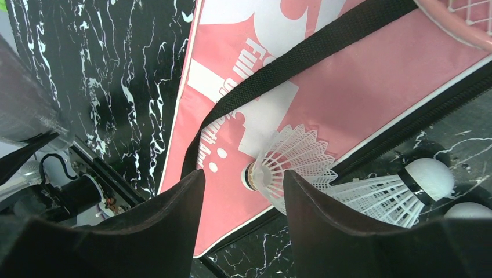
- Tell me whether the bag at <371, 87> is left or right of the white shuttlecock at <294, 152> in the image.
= right
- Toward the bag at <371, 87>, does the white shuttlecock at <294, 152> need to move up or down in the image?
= up
